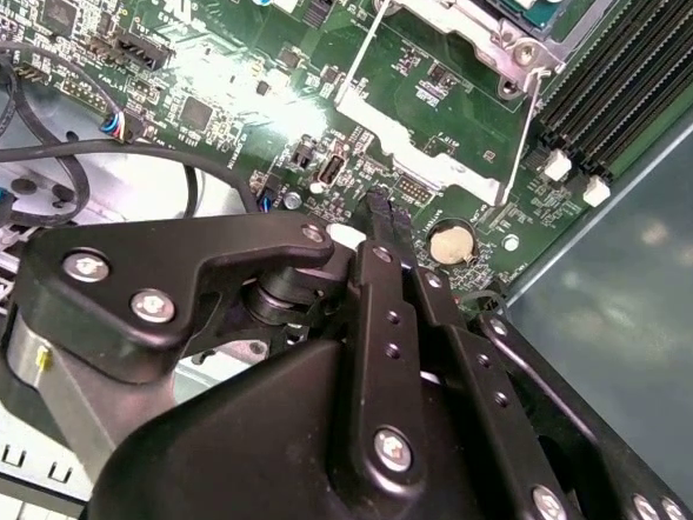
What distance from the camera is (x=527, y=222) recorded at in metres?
0.209

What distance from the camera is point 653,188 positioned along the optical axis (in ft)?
0.596

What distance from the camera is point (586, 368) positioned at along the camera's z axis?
0.227 meters

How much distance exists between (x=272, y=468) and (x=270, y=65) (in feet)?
0.516

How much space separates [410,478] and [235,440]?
2.3cm

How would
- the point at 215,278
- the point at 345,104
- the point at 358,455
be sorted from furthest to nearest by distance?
the point at 345,104, the point at 215,278, the point at 358,455

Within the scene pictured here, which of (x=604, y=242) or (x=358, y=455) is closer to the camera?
(x=358, y=455)

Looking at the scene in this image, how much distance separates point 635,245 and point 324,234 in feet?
0.475

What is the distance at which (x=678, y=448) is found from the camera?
0.256 meters

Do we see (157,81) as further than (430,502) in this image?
Yes

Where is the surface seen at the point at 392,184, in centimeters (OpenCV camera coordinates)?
(2.0, -3.3, 20.3)

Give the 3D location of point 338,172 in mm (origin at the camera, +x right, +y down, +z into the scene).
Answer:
(-3, -35, 187)

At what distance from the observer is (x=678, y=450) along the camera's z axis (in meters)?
0.257

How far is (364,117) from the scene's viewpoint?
0.439ft

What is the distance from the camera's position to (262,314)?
4.27 inches

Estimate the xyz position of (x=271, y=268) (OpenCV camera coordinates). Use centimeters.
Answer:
(-1.7, 0.2, 10.3)

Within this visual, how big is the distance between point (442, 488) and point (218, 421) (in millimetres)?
35

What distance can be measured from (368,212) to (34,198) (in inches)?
6.96

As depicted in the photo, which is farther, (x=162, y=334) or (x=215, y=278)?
(x=215, y=278)

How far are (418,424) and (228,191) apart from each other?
0.176m

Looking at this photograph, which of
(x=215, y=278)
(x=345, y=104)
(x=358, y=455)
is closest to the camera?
(x=358, y=455)

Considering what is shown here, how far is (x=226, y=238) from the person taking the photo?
3.79 inches

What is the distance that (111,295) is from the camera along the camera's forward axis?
0.224 feet
